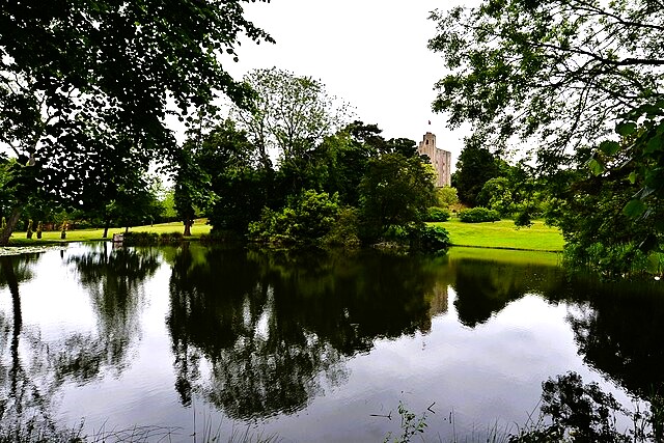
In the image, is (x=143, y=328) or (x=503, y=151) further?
(x=143, y=328)

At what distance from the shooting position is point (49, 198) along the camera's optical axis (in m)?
5.23

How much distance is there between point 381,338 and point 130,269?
16.3m

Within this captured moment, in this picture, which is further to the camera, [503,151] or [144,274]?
[144,274]

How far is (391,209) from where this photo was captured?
1494 inches

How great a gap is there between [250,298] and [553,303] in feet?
35.4

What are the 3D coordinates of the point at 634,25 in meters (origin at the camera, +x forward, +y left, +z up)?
(6.45, -4.68, 3.03)

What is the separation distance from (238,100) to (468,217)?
166 ft

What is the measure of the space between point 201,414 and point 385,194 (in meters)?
32.5

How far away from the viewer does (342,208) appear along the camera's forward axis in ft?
137

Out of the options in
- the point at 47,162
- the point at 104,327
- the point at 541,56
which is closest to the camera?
the point at 47,162

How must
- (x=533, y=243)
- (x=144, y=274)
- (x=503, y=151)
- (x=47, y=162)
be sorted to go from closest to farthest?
1. (x=47, y=162)
2. (x=503, y=151)
3. (x=144, y=274)
4. (x=533, y=243)

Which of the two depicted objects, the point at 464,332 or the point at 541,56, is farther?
the point at 464,332

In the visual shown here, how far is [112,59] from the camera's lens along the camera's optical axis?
572 centimetres

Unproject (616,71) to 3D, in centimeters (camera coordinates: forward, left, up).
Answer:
(663, -453, 239)

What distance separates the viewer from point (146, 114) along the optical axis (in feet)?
19.0

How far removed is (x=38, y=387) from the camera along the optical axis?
272 inches

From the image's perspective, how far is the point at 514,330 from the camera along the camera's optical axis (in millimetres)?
11414

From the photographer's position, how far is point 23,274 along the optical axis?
18.4 meters

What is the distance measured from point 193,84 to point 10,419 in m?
5.49

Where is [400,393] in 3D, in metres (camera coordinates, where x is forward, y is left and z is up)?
(7.10, -1.17, -2.93)

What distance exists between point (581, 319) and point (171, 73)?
12.8 metres

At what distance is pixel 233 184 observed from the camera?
148 feet
